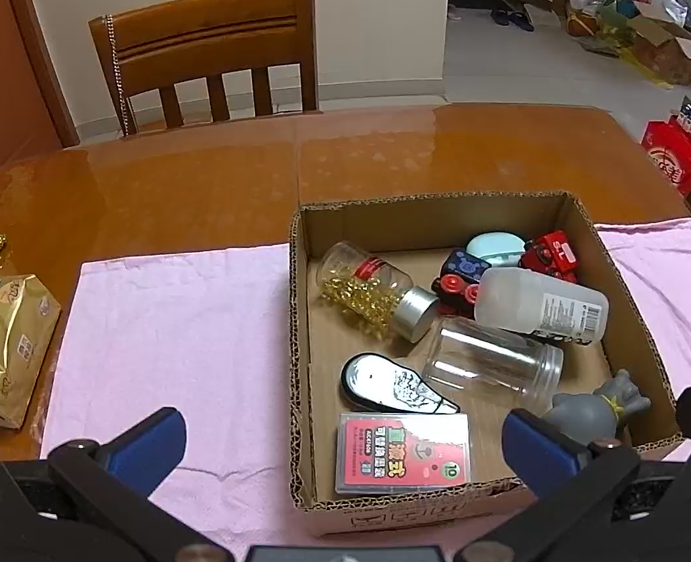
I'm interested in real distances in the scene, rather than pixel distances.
The distance from pixel 287,528 to pixel 563,125 is 61.6 cm.
The image puts pixel 623,208 at a depth of 50.5 cm.
Relative to the camera, pixel 336,21 sits at a depth of 190.8 cm.
Pixel 287,528 appears at a camera distance of 29.8 cm.
As the crow flies, pixel 574,325 to pixel 315,188 is 31.8 cm.
Pixel 525,59 appears at a camera distance of 253.3 cm.
The actual distance between pixel 336,21 and pixel 525,59 is close to 127.4 cm.
The image puts pixel 315,188 at a depth of 53.0 cm.
